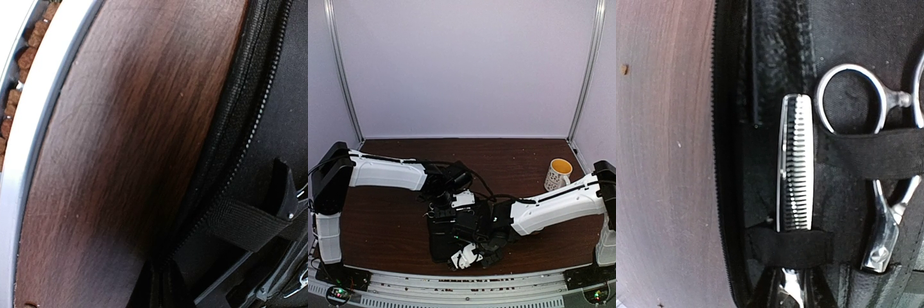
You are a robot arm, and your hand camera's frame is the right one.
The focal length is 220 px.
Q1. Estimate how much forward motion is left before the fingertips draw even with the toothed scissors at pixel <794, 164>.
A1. 0.008 metres

